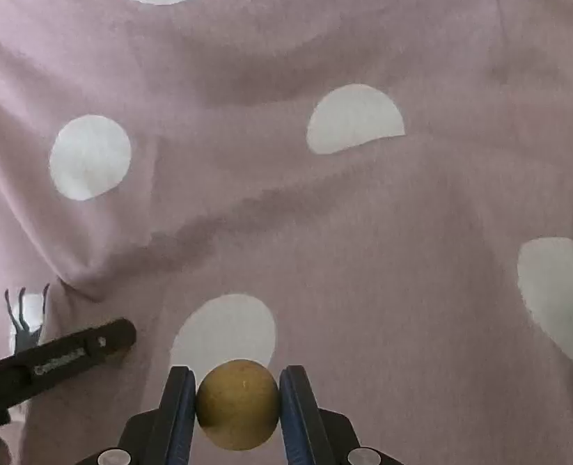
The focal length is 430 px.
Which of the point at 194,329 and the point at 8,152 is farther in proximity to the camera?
the point at 8,152

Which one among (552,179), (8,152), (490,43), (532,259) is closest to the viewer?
(532,259)

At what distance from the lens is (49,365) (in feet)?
0.51

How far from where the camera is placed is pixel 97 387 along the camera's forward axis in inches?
9.85

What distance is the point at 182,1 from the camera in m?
0.24

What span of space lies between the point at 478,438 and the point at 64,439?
9.41 inches

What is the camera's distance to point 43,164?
0.29m

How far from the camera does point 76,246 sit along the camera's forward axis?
0.28 metres

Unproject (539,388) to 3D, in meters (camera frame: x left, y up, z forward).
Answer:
(-0.098, -0.056, 0.136)

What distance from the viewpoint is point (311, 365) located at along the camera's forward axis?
211 mm

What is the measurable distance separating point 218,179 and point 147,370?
0.13m

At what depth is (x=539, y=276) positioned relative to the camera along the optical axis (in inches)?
6.46

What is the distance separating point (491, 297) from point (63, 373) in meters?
0.19

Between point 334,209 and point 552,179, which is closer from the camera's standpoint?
point 552,179

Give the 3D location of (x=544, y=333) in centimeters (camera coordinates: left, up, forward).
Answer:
(-10.3, -3.7, 14.4)

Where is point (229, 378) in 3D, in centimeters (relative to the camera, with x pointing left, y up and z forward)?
(1.5, -3.9, 10.9)

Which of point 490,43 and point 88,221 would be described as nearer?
point 490,43

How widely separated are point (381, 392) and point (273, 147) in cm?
17.9

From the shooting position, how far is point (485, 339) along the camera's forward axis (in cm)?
16.8

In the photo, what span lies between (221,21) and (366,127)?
12.0 centimetres

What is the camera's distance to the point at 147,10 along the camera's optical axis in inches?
9.84

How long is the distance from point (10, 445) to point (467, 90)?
41.5 centimetres

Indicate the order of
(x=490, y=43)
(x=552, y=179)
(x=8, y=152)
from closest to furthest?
(x=552, y=179), (x=490, y=43), (x=8, y=152)
